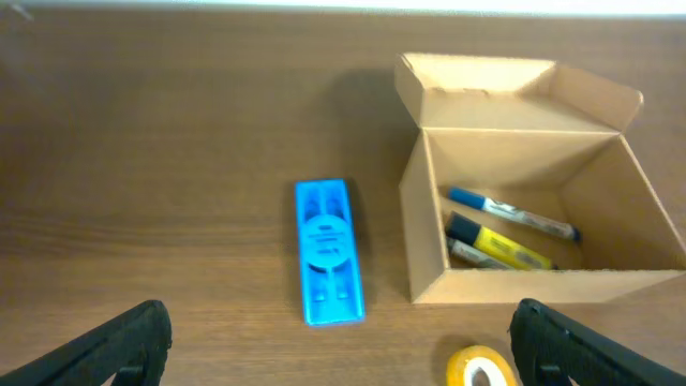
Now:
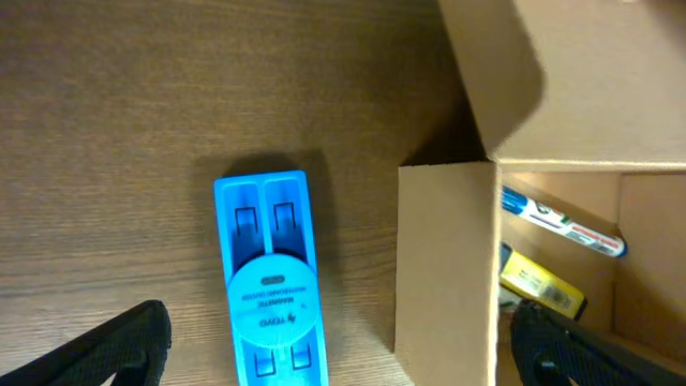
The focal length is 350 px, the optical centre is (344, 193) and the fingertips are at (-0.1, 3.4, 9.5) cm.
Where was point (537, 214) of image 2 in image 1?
[494, 205]
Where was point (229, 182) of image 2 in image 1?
[303, 184]
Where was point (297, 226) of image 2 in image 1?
[340, 206]
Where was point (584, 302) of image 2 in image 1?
[553, 265]
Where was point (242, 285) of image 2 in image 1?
[308, 229]
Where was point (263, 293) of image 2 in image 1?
[319, 234]
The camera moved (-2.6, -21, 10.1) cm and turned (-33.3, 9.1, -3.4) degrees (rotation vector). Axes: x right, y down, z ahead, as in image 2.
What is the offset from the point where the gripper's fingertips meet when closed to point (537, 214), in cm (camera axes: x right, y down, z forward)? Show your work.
Same point in image 1: (494, 205)
Lens distortion: small
Corrected for the turn = (494, 205) rotated by (33.3, -9.1, 3.4) degrees = (454, -5)
Shift in y = -5 - 214 = -219 px
Pixels from centre = -5 - 193 = -198 px
Depth = (focal length · move down - pixels from centre · move ahead) / shift = (350 · (-21) - (-198) · 10.1) / (-219) = (-7350 - (-1999.8)) / (-219) = -5350.2 / (-219) = 24.4 cm
Right of the camera = (x - centre x) · depth / focal length = (537 - 344) · 24.4 / 350 = 13.5 cm
Down from the camera = (y - centre y) · depth / focal length = (214 - 193) · 24.4 / 350 = 1.5 cm
Offset = (right, down, depth) - fingertips = (13.5, 1.5, 24.4) - (-0.1, 3.4, 9.5) = (13.6, -1.9, 14.9) cm
Between the fingers? no
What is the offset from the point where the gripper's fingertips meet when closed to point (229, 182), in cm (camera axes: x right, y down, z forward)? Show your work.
Same point in image 1: (303, 184)
Lens distortion: small
Corrected for the turn = (303, 184) rotated by (33.3, -9.1, 3.4) degrees = (235, -61)
Shift in y = -61 - 182 = -243 px
Pixels from centre = -61 - 193 = -254 px
Depth = (focal length · move down - pixels from centre · move ahead) / shift = (350 · (-21) - (-254) · 10.1) / (-243) = (-7350 - (-2565.4)) / (-243) = -4784.6 / (-243) = 19.7 cm
Right of the camera = (x - centre x) · depth / focal length = (229 - 344) · 19.7 / 350 = -6.5 cm
Down from the camera = (y - centre y) · depth / focal length = (182 - 193) · 19.7 / 350 = -0.6 cm
Offset = (right, down, depth) - fingertips = (-6.5, -0.6, 19.7) - (-0.1, 3.4, 9.5) = (-6.4, -4.0, 10.2) cm
Between the fingers? no
